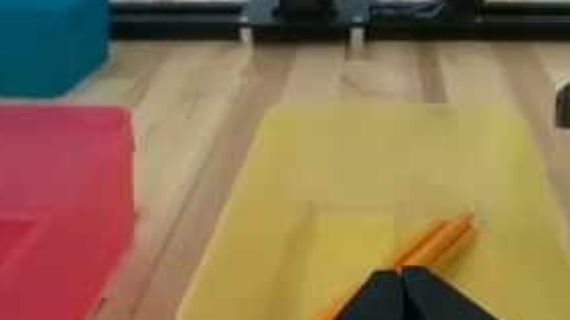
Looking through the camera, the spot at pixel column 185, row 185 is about 413 millimetres away.
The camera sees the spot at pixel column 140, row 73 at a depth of 598 millimetres.
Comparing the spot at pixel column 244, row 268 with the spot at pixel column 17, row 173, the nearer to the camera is the spot at pixel column 244, row 268.
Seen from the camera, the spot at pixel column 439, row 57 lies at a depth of 600 millimetres.
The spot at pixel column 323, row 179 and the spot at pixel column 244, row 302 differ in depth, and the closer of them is the spot at pixel column 244, row 302.
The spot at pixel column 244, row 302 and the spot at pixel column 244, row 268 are 14 millimetres apart.
